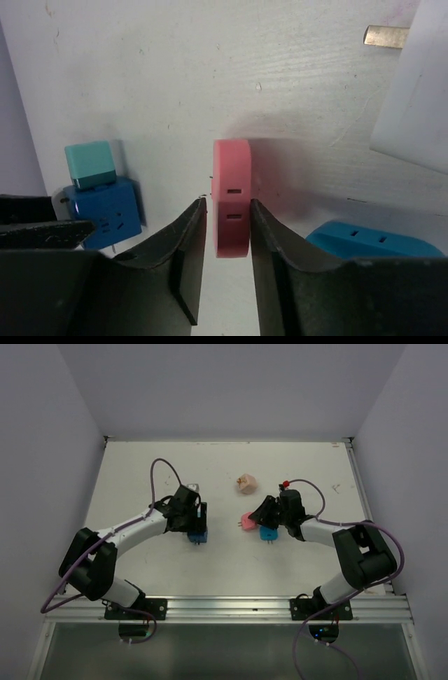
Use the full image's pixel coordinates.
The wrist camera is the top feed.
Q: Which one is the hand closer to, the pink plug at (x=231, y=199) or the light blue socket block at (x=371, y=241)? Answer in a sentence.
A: Go with the pink plug.
